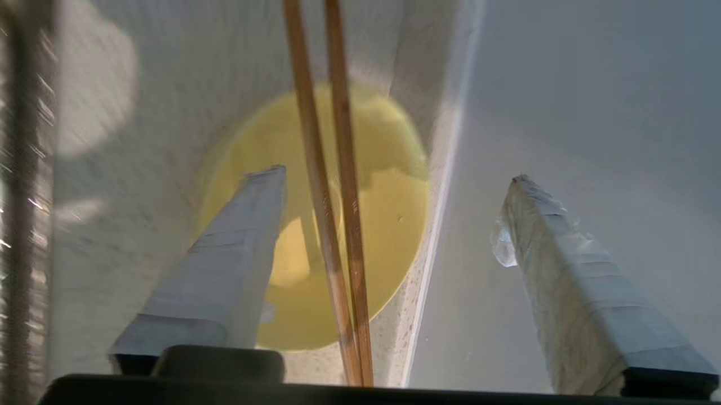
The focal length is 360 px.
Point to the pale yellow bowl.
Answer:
(389, 214)

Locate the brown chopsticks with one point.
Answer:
[354,226]

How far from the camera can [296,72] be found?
19.6 cm
